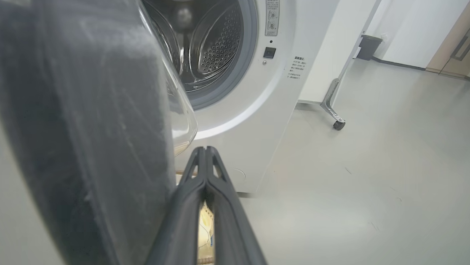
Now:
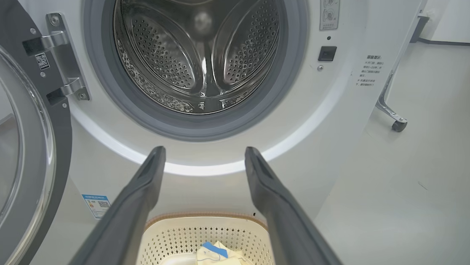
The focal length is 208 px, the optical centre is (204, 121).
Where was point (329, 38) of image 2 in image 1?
[271, 41]
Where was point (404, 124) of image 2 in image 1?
[343, 124]
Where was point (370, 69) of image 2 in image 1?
[297, 66]
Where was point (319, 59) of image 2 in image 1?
[264, 56]
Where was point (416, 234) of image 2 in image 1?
[336, 205]
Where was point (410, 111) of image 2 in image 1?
[351, 116]
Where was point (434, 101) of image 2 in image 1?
[373, 109]
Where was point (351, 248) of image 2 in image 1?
[285, 211]
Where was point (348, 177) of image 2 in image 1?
[292, 161]
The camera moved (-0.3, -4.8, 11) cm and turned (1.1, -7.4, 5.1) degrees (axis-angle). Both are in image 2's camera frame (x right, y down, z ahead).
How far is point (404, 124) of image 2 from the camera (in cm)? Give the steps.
Match in image 1: (343, 124)
Lens distortion: too large to triangulate
Estimated depth ≈ 90.1 cm
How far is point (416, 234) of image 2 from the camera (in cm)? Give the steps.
Match in image 1: (336, 205)
Lens distortion: too large to triangulate
Estimated depth ≈ 53.1 cm
